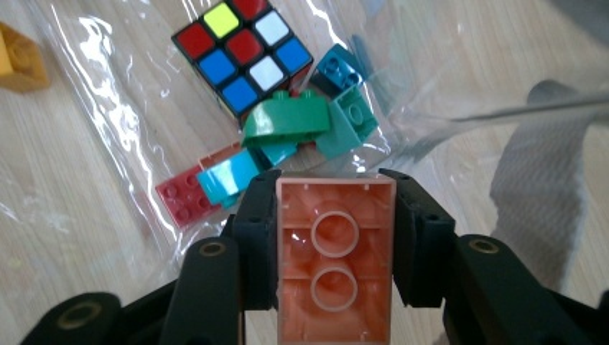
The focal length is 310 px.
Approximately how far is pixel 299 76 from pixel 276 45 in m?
0.023

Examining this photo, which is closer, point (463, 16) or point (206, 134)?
point (206, 134)

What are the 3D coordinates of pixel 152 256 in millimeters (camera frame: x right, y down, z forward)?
(-105, 58, 217)

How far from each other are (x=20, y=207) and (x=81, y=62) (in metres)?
0.104

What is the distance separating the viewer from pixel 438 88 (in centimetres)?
24.9

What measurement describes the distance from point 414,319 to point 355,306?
19.5 cm

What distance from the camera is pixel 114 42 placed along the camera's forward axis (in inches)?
8.37

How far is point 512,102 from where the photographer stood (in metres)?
0.259

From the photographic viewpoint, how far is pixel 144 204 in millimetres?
216

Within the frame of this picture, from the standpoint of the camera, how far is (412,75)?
0.246m

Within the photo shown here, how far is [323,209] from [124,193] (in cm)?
18.1

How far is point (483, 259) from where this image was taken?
0.209ft

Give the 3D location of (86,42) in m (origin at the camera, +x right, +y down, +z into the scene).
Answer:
(-0.147, -0.089, 0.210)

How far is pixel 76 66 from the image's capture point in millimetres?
209

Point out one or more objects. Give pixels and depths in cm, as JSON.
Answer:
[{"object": "green curved brick", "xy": [287, 118], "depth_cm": 16.9}, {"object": "orange two-stud building brick", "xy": [333, 259], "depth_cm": 8.6}, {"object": "red flat brick", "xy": [181, 194], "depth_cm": 20.2}]

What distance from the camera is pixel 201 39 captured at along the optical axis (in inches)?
6.53

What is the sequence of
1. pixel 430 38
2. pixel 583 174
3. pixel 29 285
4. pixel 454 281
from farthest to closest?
pixel 583 174 > pixel 430 38 > pixel 29 285 > pixel 454 281

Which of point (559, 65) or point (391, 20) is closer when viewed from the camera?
point (391, 20)
